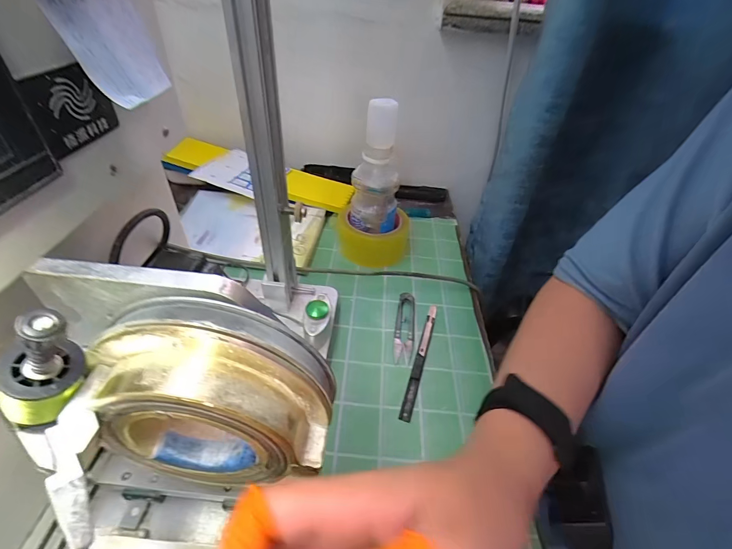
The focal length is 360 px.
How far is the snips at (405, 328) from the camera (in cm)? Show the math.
Opposite edges: (408, 292), (405, 363)
Physical size parallel to the image plane ≈ 8.4 cm
Apparent size = √((408 - 405)² + (363 - 292)²) = 71 px
Distance from the camera = focal length × physical size / apparent size = 360 × 8.4 / 71 = 42.6 cm
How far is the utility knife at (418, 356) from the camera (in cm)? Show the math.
Opposite edges: (433, 305), (403, 421)
Physical size parallel to the image plane ≈ 13.3 cm
Apparent size = √((433 - 403)² + (421 - 305)²) = 120 px
Distance from the camera = focal length × physical size / apparent size = 360 × 13.3 / 120 = 39.9 cm
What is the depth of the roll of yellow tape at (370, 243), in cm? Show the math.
Opposite edges: (337, 232), (410, 232)
Physical size parallel to the image plane ≈ 10.9 cm
Apparent size = 410 - 337 = 73 px
Distance from the camera = focal length × physical size / apparent size = 360 × 10.9 / 73 = 53.8 cm
